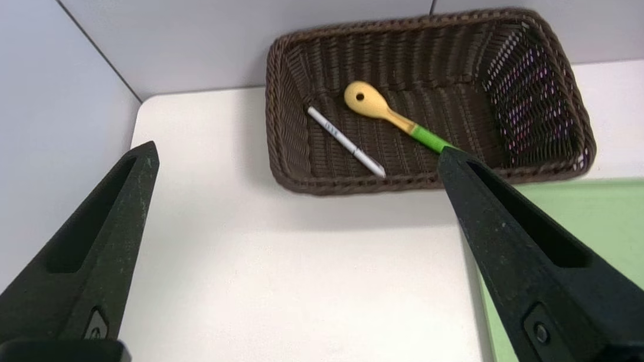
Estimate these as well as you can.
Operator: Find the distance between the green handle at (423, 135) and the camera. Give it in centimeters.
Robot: ~45.1 cm
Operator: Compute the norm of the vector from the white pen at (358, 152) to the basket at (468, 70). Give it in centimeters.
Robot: ~17.4 cm
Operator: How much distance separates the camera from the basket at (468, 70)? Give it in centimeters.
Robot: ~46.8 cm
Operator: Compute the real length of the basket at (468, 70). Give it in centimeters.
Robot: ~30.2 cm
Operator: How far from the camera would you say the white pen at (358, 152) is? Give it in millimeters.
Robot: ~457 mm
